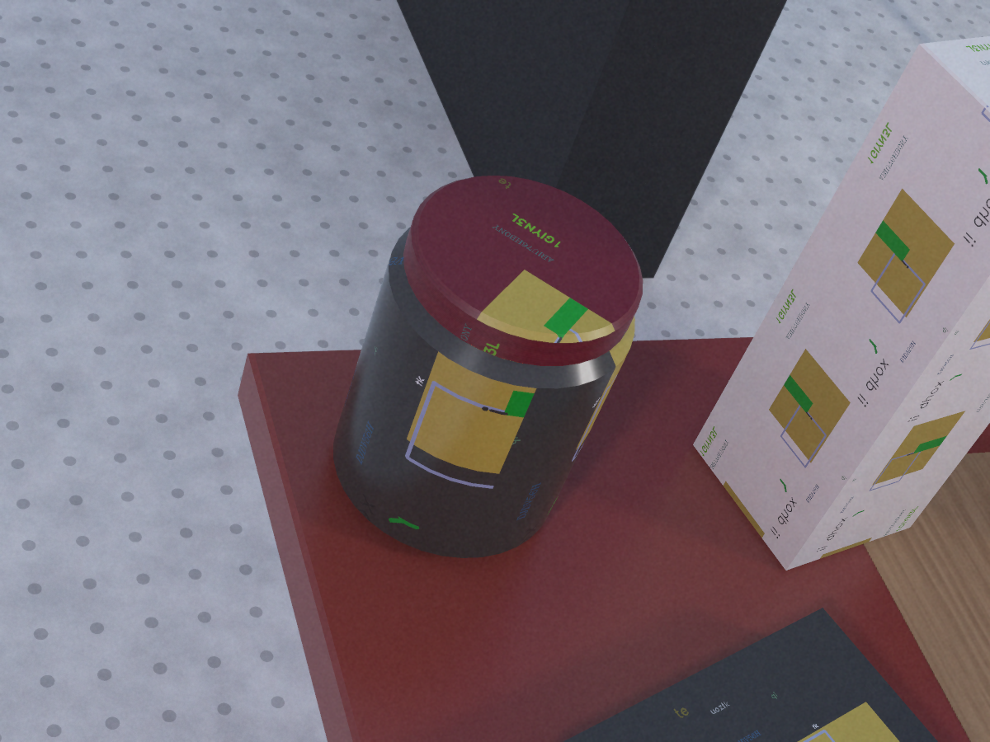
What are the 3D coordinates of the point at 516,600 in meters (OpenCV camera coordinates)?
(0.008, 0.085, 0.563)

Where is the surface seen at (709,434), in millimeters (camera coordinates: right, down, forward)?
(90, 26, 633)

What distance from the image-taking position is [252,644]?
4.301ft

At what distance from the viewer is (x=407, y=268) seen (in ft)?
1.661

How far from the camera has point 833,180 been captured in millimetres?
2068

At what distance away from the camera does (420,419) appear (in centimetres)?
51.8

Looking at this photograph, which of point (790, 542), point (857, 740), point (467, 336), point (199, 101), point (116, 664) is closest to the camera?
point (467, 336)

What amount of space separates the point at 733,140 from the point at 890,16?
556 millimetres

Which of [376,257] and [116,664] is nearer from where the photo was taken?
[116,664]

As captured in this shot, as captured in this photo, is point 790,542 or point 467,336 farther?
point 790,542

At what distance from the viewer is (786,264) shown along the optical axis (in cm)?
190.7

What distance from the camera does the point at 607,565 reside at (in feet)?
1.925

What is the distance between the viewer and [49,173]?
164.6cm

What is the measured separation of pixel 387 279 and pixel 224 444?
3.179ft

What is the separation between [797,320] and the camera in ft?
1.891

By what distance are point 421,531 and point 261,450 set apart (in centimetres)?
8.6

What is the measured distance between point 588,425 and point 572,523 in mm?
71
